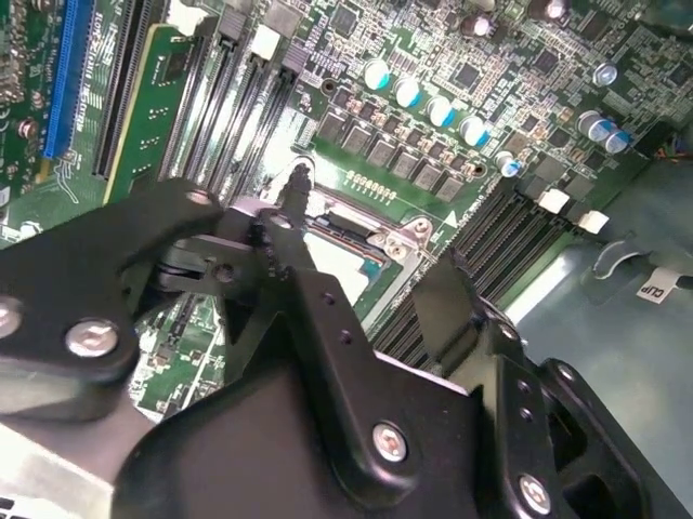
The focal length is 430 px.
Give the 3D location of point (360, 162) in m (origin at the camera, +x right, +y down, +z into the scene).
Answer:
(0.006, -0.037, 0.167)

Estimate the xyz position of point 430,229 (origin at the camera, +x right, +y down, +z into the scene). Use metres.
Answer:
(0.036, -0.012, 0.182)

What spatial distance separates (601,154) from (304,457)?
16.2 centimetres

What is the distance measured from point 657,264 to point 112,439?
0.562ft

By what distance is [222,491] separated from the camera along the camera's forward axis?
2.04 inches

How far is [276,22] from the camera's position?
132mm

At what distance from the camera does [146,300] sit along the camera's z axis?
0.091 m

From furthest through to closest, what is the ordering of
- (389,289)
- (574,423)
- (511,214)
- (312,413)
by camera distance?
(389,289)
(511,214)
(574,423)
(312,413)

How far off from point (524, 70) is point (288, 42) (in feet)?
0.264

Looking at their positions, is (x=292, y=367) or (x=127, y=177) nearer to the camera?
(x=292, y=367)

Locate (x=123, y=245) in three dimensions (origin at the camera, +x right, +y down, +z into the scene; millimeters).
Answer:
(-39, -2, 76)

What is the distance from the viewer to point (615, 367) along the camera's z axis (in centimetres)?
15.2

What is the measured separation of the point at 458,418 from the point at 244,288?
0.057m

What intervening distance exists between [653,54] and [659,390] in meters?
0.112

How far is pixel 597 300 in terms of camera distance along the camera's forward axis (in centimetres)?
17.1

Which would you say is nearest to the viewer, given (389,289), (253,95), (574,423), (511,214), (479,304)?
(574,423)

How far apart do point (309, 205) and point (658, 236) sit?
0.130 metres

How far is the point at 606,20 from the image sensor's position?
0.451 ft

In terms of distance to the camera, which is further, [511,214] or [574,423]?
[511,214]

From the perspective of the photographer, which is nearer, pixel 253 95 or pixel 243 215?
pixel 243 215

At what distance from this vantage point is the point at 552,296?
193mm

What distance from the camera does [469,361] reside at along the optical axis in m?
0.107

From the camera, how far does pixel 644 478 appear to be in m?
0.085
